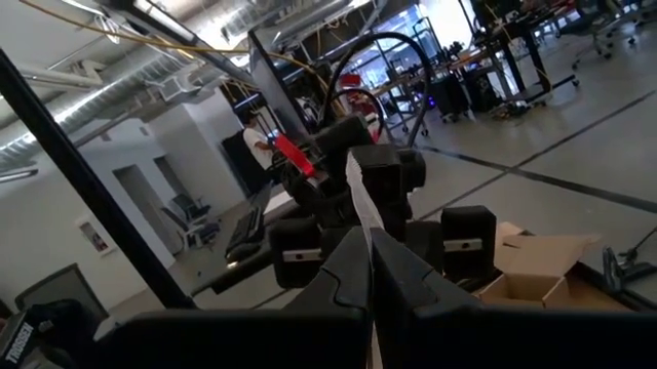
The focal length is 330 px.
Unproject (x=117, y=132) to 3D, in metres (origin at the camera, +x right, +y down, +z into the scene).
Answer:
(-3.170, -0.785, 4.882)

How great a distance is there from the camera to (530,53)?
3.943 metres

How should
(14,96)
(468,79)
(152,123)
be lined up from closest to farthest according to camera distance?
(14,96)
(468,79)
(152,123)

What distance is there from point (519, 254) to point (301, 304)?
2.421 feet

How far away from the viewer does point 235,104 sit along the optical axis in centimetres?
521.2

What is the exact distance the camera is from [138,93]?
4.593m

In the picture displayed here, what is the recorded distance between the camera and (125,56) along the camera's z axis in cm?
408.7

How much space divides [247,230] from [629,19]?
213.10 inches

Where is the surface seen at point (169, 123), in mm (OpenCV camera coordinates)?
(-2474, -952, 5063)

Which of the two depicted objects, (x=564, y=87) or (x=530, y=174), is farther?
(x=564, y=87)

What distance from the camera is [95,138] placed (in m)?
4.788

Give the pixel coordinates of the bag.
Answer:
[357,200]

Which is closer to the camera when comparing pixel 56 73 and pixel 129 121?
pixel 56 73

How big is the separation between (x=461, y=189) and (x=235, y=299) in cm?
234.4

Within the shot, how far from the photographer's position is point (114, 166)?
4.865m

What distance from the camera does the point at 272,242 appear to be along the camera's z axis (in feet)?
0.956

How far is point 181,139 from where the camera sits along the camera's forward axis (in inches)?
200.89

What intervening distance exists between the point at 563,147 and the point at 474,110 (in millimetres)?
2232
